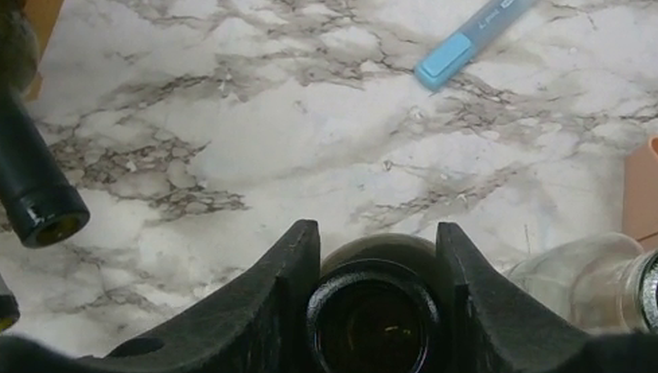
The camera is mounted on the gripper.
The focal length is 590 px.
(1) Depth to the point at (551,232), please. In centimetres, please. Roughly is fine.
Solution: The depth is 39 centimetres.
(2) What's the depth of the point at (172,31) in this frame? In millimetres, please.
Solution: The depth is 466 millimetres.
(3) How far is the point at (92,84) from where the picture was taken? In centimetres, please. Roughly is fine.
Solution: Maybe 46 centimetres.
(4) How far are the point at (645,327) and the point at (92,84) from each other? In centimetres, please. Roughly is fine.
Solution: About 43 centimetres apart.
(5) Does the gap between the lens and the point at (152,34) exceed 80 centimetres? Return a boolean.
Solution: False
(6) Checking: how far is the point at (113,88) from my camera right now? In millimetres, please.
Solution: 458 millimetres or so.
